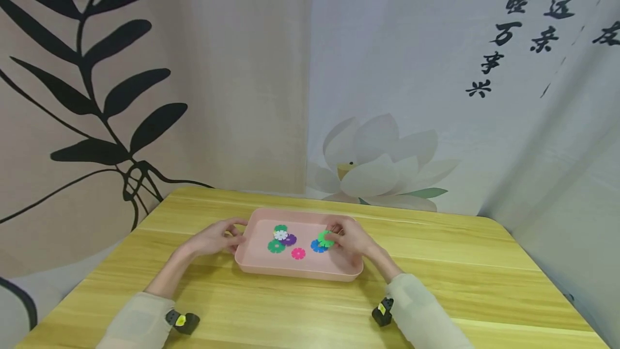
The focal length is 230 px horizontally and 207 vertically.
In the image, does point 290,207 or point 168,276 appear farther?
point 290,207

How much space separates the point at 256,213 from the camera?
61.4cm

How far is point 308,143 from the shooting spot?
0.60 meters

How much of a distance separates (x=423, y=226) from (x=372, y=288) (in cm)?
27.7

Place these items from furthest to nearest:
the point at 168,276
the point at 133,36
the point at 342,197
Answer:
the point at 342,197 → the point at 133,36 → the point at 168,276

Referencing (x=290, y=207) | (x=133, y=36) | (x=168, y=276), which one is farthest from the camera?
(x=290, y=207)

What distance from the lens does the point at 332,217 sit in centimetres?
62.8

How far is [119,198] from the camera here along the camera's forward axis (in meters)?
0.50

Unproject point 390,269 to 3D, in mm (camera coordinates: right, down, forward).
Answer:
(135, 186, 410)

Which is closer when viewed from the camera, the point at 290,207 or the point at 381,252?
the point at 381,252

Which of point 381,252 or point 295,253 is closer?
point 381,252

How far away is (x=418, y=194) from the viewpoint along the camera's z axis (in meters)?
0.68

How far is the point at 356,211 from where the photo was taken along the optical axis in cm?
67.9

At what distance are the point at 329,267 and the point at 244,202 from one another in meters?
0.31

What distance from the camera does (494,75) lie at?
480mm

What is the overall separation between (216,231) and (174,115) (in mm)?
337

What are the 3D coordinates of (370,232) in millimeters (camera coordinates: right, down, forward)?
(147, 165, 604)

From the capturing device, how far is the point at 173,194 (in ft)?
2.21

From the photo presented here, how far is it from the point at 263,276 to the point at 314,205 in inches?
10.18

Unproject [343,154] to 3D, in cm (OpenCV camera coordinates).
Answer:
(7.6, -6.0, 61.6)

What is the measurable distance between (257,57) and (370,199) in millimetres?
505

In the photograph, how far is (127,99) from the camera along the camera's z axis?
0.48 m

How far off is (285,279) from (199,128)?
0.45 meters
